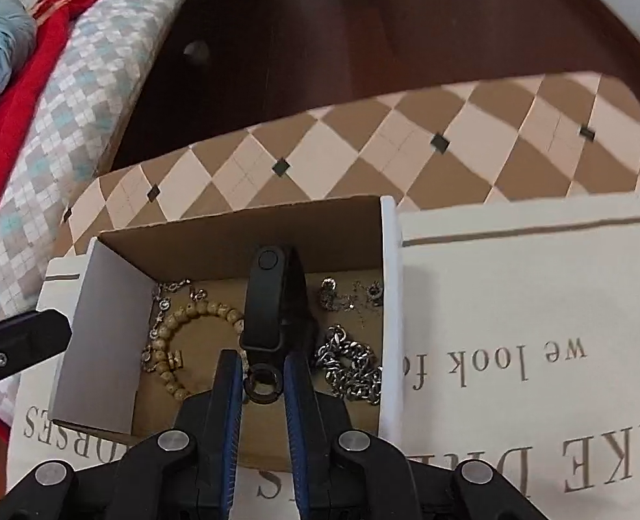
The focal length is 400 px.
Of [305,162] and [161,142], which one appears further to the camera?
[161,142]

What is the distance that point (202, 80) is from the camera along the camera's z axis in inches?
47.31

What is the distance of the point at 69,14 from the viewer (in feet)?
1.88

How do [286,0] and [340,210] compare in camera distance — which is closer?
[340,210]

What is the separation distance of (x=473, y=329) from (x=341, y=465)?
0.526ft

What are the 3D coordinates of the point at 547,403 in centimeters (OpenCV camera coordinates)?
(12.5, 7.5, 18.1)

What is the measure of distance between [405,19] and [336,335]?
1.19 m

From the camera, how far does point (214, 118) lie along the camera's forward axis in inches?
42.43

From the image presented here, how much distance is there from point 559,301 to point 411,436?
0.373ft

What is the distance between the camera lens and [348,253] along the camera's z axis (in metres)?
0.23

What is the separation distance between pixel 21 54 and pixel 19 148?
0.956ft

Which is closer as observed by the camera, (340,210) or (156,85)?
(340,210)

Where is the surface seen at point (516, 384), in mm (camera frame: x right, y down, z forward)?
(108, 66, 191)

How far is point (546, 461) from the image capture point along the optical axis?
0.548ft

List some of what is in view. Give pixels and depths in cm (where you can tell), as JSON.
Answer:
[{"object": "small dark ring", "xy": [263, 380]}, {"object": "red blanket", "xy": [5, 104], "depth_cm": 48.2}]

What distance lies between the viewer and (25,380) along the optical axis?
0.910 ft

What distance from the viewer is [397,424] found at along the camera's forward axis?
0.14m

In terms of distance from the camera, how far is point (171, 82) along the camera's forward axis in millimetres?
1261
